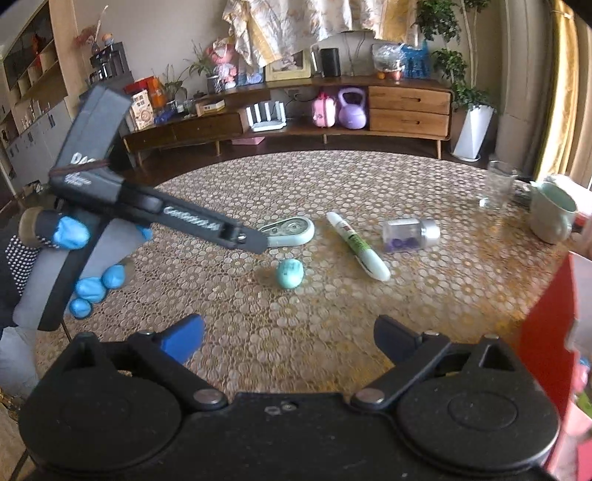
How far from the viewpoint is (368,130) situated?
1.519m

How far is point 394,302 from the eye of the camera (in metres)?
0.285

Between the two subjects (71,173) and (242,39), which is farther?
(242,39)

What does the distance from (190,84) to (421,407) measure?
2.380 metres

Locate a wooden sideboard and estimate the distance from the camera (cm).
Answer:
[370,111], 142.6 cm

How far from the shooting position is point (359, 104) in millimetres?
1459

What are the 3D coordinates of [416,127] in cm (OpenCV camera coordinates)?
(74.7, -75.1, 140.4)

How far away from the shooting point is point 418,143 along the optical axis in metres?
1.594

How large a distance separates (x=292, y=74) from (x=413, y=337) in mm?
1969

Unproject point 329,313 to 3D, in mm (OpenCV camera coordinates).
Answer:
(40, 65, 288)

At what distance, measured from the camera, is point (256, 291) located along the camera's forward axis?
0.323 m

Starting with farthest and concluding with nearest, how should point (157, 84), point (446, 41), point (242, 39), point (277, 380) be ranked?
point (157, 84)
point (242, 39)
point (446, 41)
point (277, 380)

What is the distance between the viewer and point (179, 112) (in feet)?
6.097

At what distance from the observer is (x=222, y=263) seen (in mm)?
366

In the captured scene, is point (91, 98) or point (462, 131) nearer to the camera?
point (91, 98)

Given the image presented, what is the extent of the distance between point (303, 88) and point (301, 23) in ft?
1.619

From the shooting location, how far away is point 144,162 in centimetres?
217.6

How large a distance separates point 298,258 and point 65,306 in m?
0.273
